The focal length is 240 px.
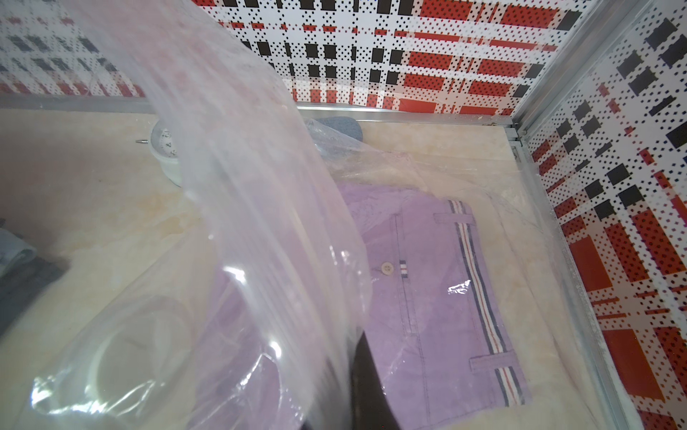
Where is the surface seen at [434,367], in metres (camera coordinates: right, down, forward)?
(0.098, 0.155, 0.257)

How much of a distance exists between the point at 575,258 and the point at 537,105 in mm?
248

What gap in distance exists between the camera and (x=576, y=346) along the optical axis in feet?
0.939

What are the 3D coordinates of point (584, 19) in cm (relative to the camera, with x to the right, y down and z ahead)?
(33.3, -24.9, 33.1)

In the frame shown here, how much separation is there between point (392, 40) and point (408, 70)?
56 millimetres

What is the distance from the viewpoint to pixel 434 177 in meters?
0.395

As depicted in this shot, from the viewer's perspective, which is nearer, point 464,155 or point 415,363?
point 415,363

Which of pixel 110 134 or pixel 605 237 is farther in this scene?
pixel 110 134

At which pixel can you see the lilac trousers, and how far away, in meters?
[428,290], 0.301 meters

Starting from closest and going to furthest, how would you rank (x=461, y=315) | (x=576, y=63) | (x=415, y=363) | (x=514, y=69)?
(x=415, y=363)
(x=461, y=315)
(x=576, y=63)
(x=514, y=69)

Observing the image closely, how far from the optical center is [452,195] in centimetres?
37.9

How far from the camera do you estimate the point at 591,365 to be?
284 millimetres

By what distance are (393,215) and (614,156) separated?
296 mm

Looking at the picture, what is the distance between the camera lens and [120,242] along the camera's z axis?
32.5cm

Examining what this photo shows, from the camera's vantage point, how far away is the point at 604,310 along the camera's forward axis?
0.327 meters

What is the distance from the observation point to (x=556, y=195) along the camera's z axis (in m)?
0.399

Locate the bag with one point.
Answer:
[241, 167]

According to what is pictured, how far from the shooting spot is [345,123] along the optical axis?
0.461 meters

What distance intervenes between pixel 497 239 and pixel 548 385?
0.537 ft
